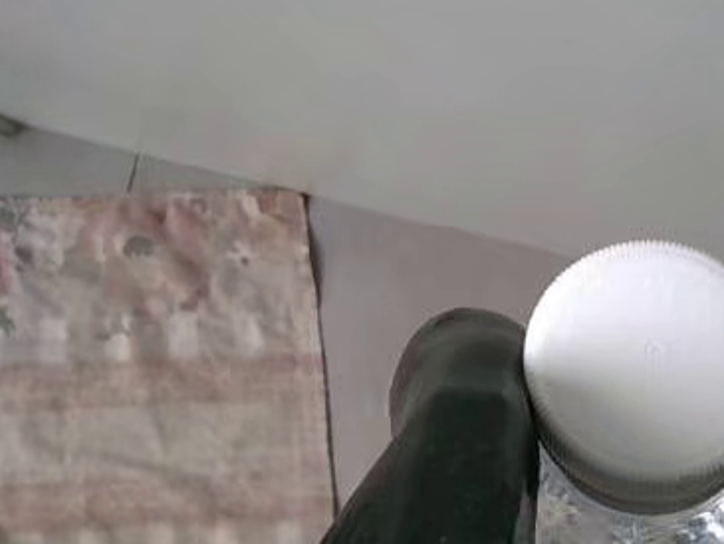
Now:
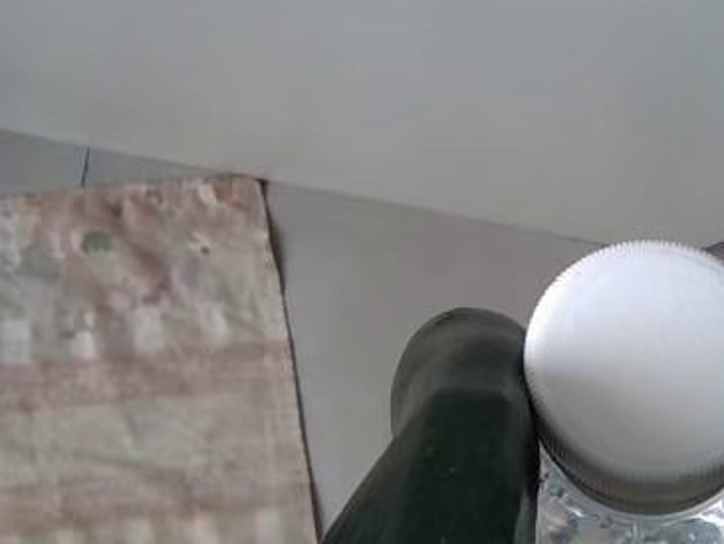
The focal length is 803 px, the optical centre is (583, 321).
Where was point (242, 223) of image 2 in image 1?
[283, 236]
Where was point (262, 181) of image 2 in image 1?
[306, 195]
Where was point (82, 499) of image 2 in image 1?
[106, 500]
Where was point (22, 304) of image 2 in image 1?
[61, 304]
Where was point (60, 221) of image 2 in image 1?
[104, 224]
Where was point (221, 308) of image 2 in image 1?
[256, 319]
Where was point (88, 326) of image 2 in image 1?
[124, 329]
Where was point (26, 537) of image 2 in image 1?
[48, 535]
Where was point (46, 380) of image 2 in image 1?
[79, 380]
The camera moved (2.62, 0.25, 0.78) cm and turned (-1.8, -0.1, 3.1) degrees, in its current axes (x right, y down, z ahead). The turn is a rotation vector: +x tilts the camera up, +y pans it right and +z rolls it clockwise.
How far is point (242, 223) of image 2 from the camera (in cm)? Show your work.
In image 1: (283, 236)
Lens distortion: small
Corrected for the turn = (283, 236) rotated by (1.8, 0.1, -3.1) degrees = (279, 227)
Parallax in x = 279 - 242 = 37 px
Pixels from centre = 279 - 583 = -304 px
Depth = (focal length * move right - pixels from centre * move ahead) / parallax = (803 * 2.62 - (-304) * 0.78) / 37 = (2103.86 - (-237.12)) / 37 = 2340.98 / 37 = 63.3 cm
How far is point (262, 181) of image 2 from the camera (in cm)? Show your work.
In image 1: (306, 195)
Lens distortion: small
Corrected for the turn = (306, 195) rotated by (1.8, 0.1, -3.1) degrees = (299, 184)
Parallax in x = 299 - 262 = 37 px
Pixels from centre = 299 - 583 = -284 px
Depth = (focal length * move right - pixels from centre * move ahead) / parallax = (803 * 2.62 - (-284) * 0.78) / 37 = (2103.86 - (-221.52)) / 37 = 2325.38 / 37 = 62.8 cm
